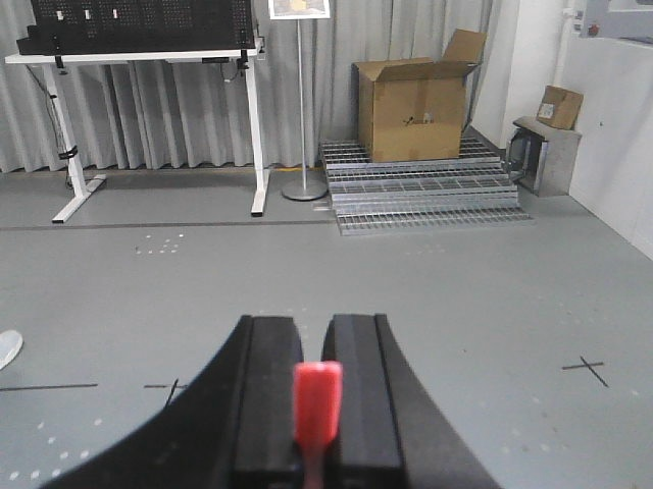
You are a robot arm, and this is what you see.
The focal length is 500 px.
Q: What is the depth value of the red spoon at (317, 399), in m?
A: 0.08
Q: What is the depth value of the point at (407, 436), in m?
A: 0.08
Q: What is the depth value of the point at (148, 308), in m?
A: 1.90
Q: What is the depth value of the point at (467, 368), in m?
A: 1.57
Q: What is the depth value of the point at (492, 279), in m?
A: 2.02
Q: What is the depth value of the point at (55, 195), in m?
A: 2.92
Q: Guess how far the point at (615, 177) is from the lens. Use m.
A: 2.38
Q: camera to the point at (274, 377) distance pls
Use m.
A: 0.09
